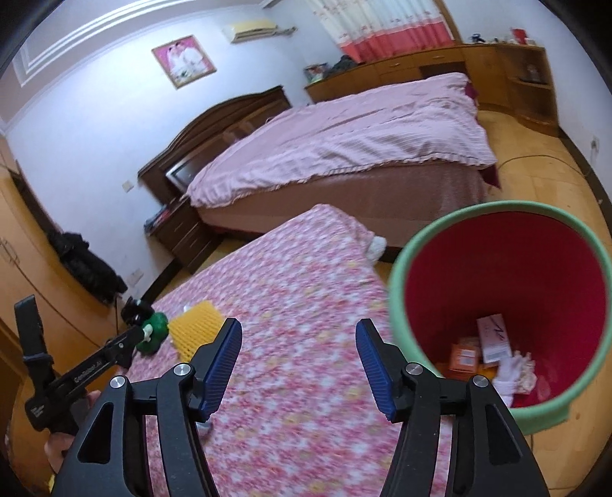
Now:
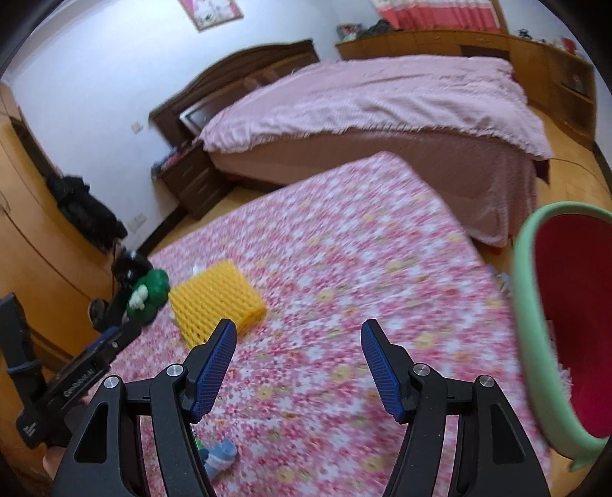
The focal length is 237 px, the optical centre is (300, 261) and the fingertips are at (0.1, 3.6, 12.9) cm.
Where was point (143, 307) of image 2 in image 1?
[149, 339]
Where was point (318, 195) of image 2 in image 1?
[269, 247]
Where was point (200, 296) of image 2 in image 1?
[189, 325]
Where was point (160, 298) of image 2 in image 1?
[161, 332]
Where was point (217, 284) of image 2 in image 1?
[200, 316]
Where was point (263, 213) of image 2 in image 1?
[232, 265]
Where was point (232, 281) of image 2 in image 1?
[212, 314]
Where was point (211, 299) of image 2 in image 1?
[199, 327]
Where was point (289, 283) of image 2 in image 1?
[245, 311]
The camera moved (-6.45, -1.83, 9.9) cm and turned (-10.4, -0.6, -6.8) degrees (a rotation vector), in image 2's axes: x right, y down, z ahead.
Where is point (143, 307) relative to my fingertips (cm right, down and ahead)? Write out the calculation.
Same point in image 1: (149, 339)
Lens distortion: too large to triangulate
Estimated depth ≈ 26.5 cm
Right of the camera ≈ -21.3 cm
Down from the camera ≈ 6.1 cm
Offset = (right, down, depth) - fingertips = (-21.3, 6.1, 26.5) - (0.1, 3.6, 12.9) = (-21.4, 2.5, 13.6) cm
Between the fingers? no
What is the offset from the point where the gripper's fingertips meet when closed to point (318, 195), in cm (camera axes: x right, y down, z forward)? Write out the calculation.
Same point in image 1: (269, 247)
Lens distortion: small
With the camera's turn undone = (269, 247) rotated by (10.4, 0.6, 6.8) degrees = (275, 199)
Disparity in x = 275 - 318 = -43 px
Pixels from centre = 275 - 300 = -25 px
Depth = (focal length × move right - pixels from centre × move ahead) / disparity = (237 × (-6.45) - (-25) × 9.9) / (-43) = (-1528.65 - (-247.5)) / (-43) = -1281.15 / (-43) = 29.8 cm
Right of the camera ≈ 2.3 cm
Down from the camera ≈ -8.6 cm
Offset = (right, down, depth) - fingertips = (2.3, -8.6, 29.8) - (0.1, 3.6, 12.9) = (2.2, -12.2, 16.9) cm
Between the fingers? no
